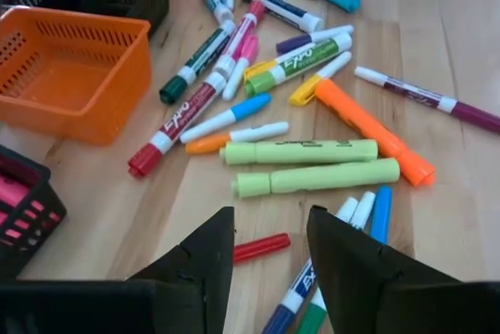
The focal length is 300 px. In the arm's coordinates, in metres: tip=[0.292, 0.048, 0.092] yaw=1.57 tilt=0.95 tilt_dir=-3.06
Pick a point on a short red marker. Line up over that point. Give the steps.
Short red marker: pixel (260, 248)
Going straight down, the gripper lands at: (279, 288)
Offset right in the image ~ -0.011 m
Offset up in the image ~ 0.024 m
Image right, in the arm's axes = (cos(yaw), sin(yaw)) = (cos(1.57), sin(1.57)) = (0.001, 1.000)
Image up, in the arm's axes = (-sin(yaw), cos(yaw)) = (-1.000, 0.001)
Move = offset right * image right + offset up * image up = -0.011 * (0.001, 1.000) + 0.024 * (-1.000, 0.001) = (-0.024, -0.011) m
Target = tip + move = (0.292, 0.048) + (-0.024, -0.011) = (0.268, 0.037) m
Length of the move = sqrt((-0.024)**2 + (-0.011)**2) = 0.026 m
Lined up already (within 0.02 m)? 0.026 >= 0.02, so no
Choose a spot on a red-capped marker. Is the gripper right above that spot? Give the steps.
Red-capped marker: pixel (190, 100)
Going straight down, the gripper lands at: (279, 288)
Offset right in the image ~ -0.068 m
Offset up in the image ~ 0.153 m
Image right, in the arm's axes = (cos(yaw), sin(yaw)) = (cos(1.57), sin(1.57)) = (0.001, 1.000)
Image up, in the arm's axes = (-sin(yaw), cos(yaw)) = (-1.000, 0.001)
Move = offset right * image right + offset up * image up = -0.068 * (0.001, 1.000) + 0.153 * (-1.000, 0.001) = (-0.153, -0.068) m
Target = tip + move = (0.292, 0.048) + (-0.153, -0.068) = (0.139, -0.020) m
Length of the move = sqrt((-0.153)**2 + (-0.068)**2) = 0.167 m
Lined up (within 0.02 m)? 0.167 >= 0.02, so no
